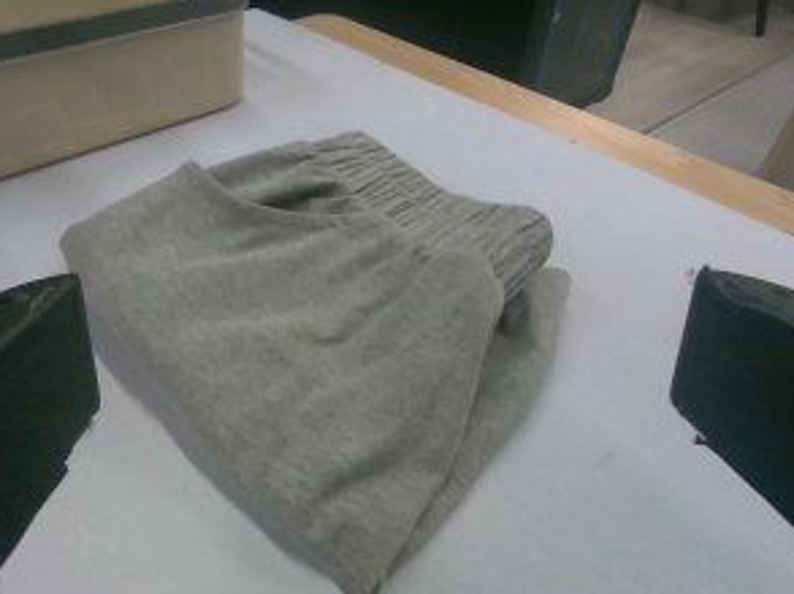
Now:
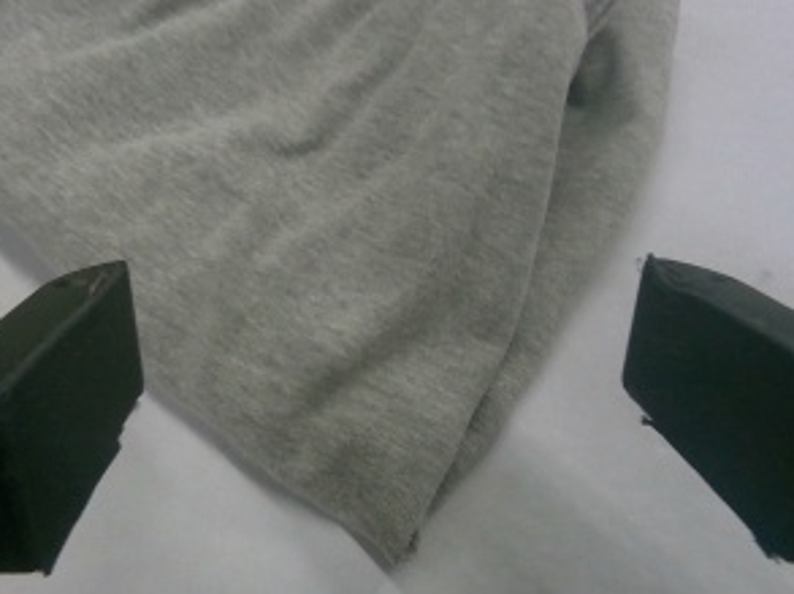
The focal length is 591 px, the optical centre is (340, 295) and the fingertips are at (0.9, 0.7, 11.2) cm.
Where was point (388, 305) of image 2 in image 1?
[376, 441]
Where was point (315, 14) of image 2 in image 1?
[347, 260]
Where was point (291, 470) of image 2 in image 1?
[307, 536]
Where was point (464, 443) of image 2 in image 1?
[413, 532]
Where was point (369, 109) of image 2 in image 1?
[375, 323]
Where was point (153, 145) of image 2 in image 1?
[239, 326]
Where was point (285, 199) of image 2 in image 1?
[318, 370]
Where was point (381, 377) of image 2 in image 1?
[366, 486]
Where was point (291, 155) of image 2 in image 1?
[323, 344]
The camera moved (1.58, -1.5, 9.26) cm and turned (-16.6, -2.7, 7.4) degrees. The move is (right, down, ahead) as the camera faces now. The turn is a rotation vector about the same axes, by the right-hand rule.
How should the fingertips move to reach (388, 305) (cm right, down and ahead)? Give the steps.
Match in image 1: (376, 441)
Lens distortion: small
With the camera's turn undone = (376, 441) rotated by (16.6, 2.7, -7.4) degrees = (410, 260)
Disparity in y = 260 − 305 = -45 px
Pixels from centre = 260 − 295 = -35 px
Depth = (focal length × move down − pixels from centre × move ahead) ÷ disparity = (591 × (-1.5) − (-35) × 9.26) ÷ (-45) = (-886.5 − (-324.1)) ÷ (-45) = -562.4 ÷ (-45) = 12.5 cm
Right of the camera = (x − centre x) × depth ÷ focal length = (388 − 340) × 12.5 ÷ 591 = 1.0 cm
Down from the camera = (y − centre y) × depth ÷ focal length = (305 − 295) × 12.5 ÷ 591 = 0.2 cm
Offset = (right, down, depth) − fingertips = (1.0, 0.2, 12.5) − (0.9, 0.7, 11.2) = (0.1, -0.5, 1.3) cm
Would closing now pinch that exact spot? maybe
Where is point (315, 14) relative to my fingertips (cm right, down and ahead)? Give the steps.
Match in image 1: (347, 260)
Lens distortion: small
With the camera's turn undone = (347, 260) rotated by (16.6, 2.7, -7.4) degrees = (360, 78)
Disparity in y = 78 − 14 = 64 px
Pixels from centre = 78 − 295 = -217 px
Depth = (focal length × move down − pixels from centre × move ahead) ÷ disparity = (591 × (-1.5) − (-217) × 9.26) ÷ 64 = (-886.5 − (-2009.42)) ÷ 64 = 1122.92 ÷ 64 = 17.5 cm
Right of the camera = (x − centre x) × depth ÷ focal length = (315 − 340) × 17.5 ÷ 591 = -0.7 cm
Down from the camera = (y − centre y) × depth ÷ focal length = (14 − 295) × 17.5 ÷ 591 = -8.3 cm
Offset = (right, down, depth) − fingertips = (-0.7, -8.3, 17.5) − (0.9, 0.7, 11.2) = (-1.6, -9.0, 6.3) cm
Would closing now pinch that exact spot? no
